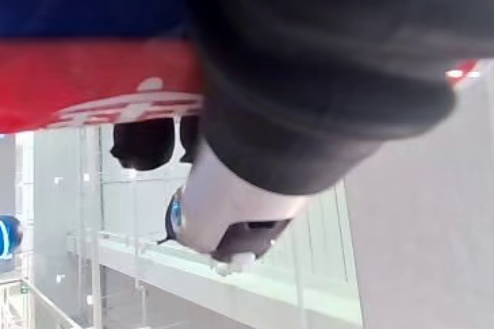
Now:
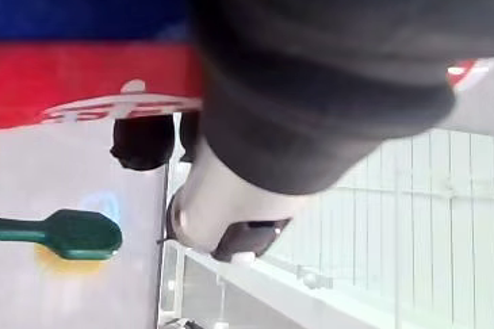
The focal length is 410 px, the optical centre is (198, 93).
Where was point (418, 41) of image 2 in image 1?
on the gripper
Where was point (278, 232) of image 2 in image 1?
on the gripper
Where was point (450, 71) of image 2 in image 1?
on the gripper
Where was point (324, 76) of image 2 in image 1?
on the gripper
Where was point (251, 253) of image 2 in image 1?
on the gripper
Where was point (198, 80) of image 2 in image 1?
on the gripper
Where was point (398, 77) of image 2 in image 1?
on the gripper
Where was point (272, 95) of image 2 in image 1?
on the gripper
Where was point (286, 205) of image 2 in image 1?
on the gripper
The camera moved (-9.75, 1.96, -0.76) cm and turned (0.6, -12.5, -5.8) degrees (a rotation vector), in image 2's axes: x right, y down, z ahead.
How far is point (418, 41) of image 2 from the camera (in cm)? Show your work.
Same point in image 1: it moves with the camera, so can't triangulate
Estimated depth ~ 6.0 cm
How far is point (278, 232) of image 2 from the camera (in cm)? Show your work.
Same point in image 1: it moves with the camera, so can't triangulate
Estimated depth ~ 10.0 cm
